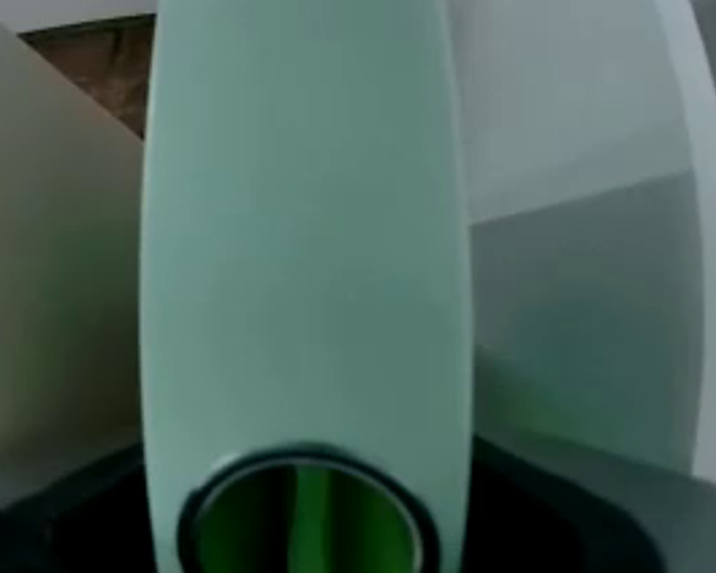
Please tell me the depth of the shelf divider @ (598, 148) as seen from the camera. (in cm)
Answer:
That's 11.8cm.
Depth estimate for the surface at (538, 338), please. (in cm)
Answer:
16.5cm.
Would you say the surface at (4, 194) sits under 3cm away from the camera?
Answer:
No
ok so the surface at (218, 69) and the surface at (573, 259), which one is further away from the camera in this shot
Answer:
That would be the surface at (573, 259).
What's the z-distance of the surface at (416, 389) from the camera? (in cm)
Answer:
6.5cm from the camera.
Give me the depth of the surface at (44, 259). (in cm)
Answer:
Around 7.5cm.
